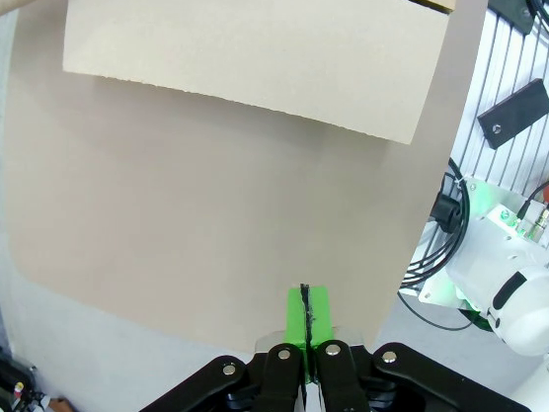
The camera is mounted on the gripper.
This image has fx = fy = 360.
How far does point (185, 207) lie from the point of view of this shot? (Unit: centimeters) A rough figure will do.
Approximately 43 cm.
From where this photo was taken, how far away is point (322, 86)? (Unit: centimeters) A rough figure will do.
Approximately 27 cm.
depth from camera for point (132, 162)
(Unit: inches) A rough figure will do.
Approximately 16 in.
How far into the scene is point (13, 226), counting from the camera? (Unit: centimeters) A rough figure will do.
Approximately 47 cm.
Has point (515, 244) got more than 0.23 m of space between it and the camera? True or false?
True.
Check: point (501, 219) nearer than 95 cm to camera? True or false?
True.
